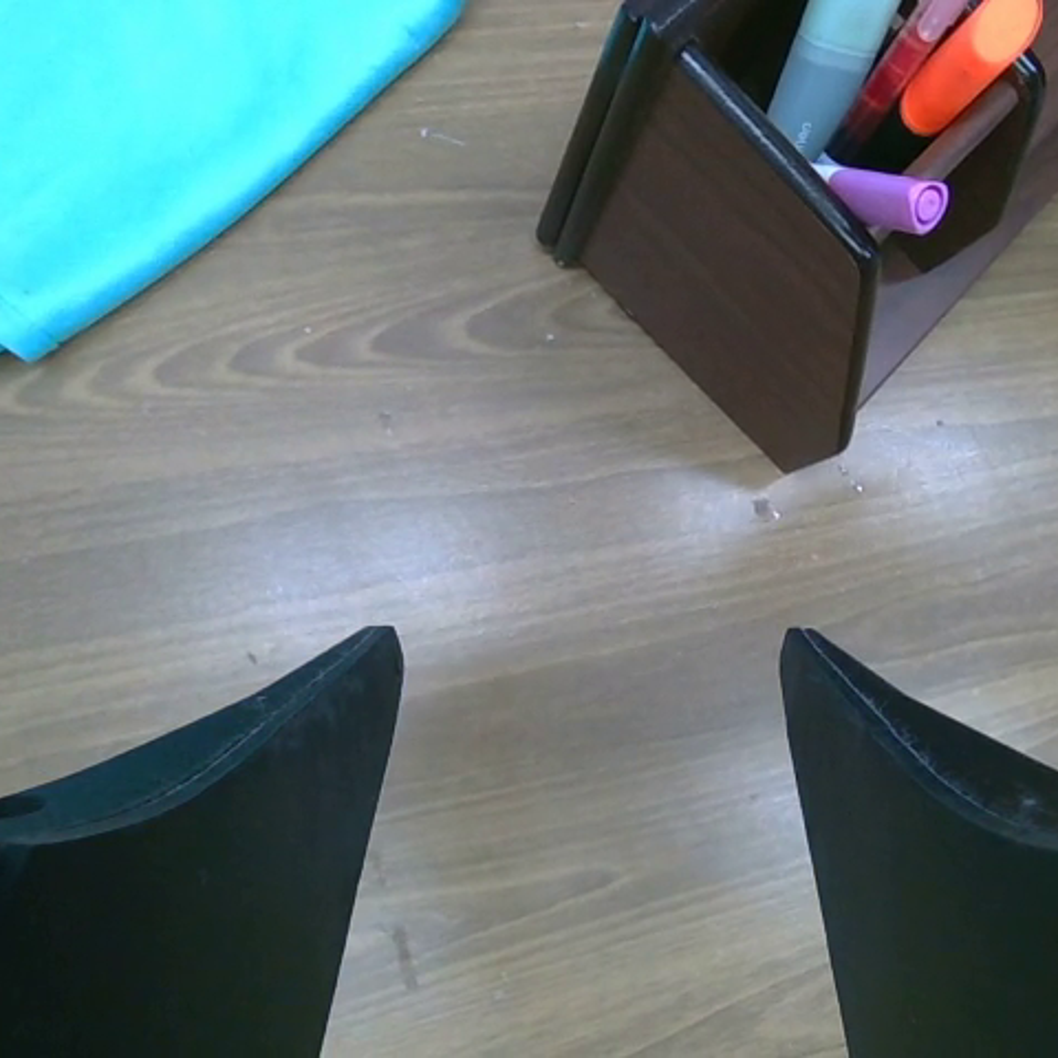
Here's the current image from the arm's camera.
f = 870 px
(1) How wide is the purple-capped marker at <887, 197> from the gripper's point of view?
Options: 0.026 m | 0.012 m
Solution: 0.012 m
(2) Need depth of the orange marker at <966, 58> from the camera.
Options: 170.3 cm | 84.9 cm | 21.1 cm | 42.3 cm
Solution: 21.1 cm
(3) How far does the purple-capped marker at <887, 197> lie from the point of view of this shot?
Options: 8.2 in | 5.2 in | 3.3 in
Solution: 8.2 in
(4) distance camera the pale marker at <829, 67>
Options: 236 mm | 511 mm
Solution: 236 mm
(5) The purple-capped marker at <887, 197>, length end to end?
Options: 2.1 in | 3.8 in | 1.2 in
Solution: 1.2 in
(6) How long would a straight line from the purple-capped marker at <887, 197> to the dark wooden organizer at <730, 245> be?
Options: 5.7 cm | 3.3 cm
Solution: 5.7 cm
